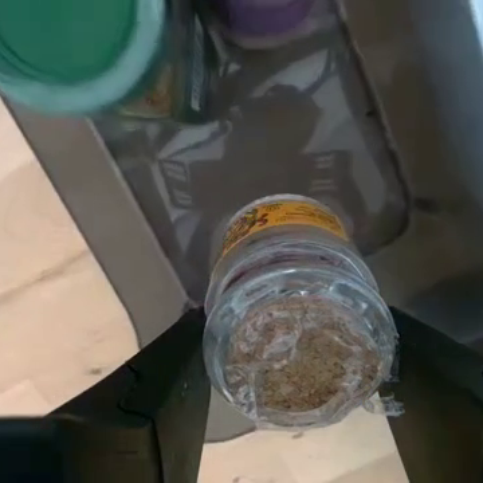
need to line the fingers up with the green-lidded jar @ column 57, row 48, which way, left or right?
Answer: Going by the photo, left.
how much up/down does the arm need to go, in the gripper frame, to face the green-lidded jar @ column 57, row 48 straight on
Answer: 6.3cm up relative to the gripper axis.
